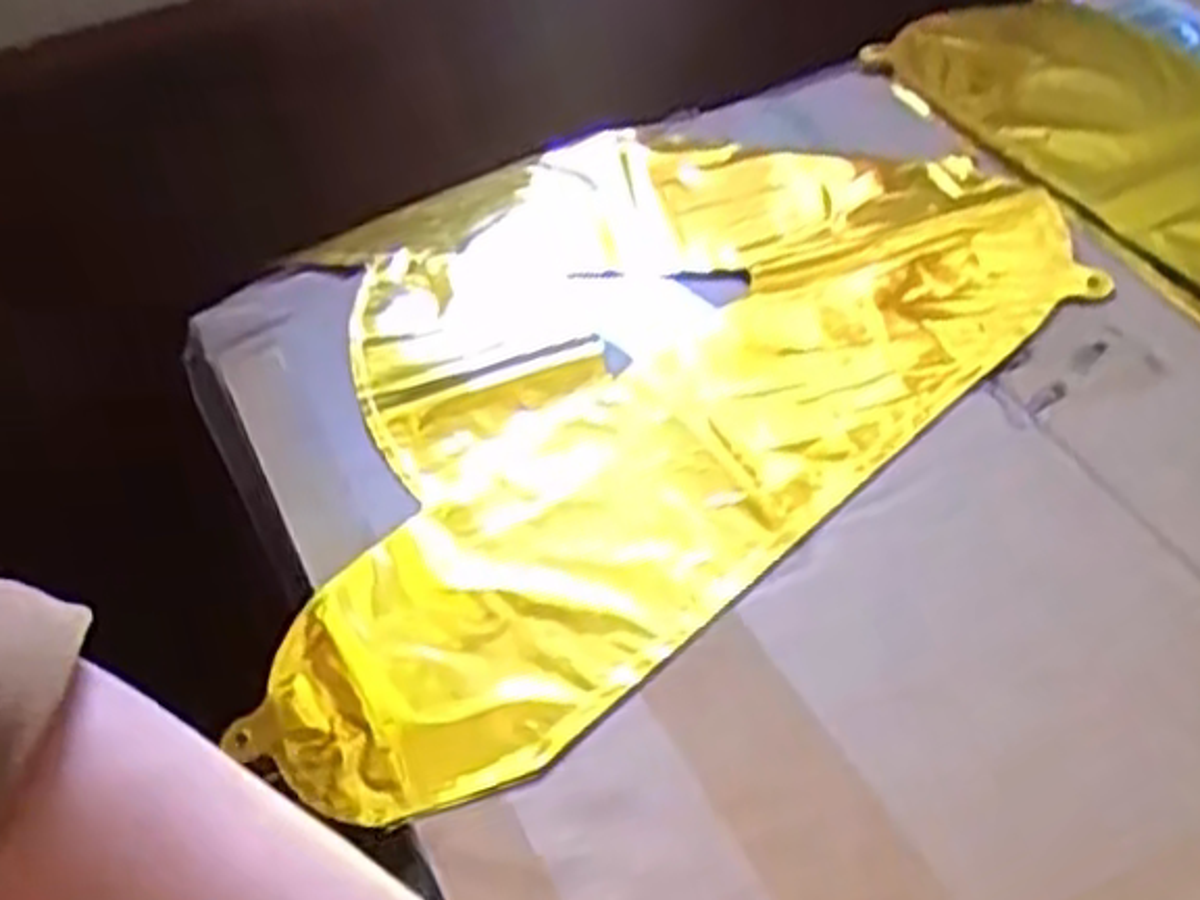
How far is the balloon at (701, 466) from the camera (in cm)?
49.4
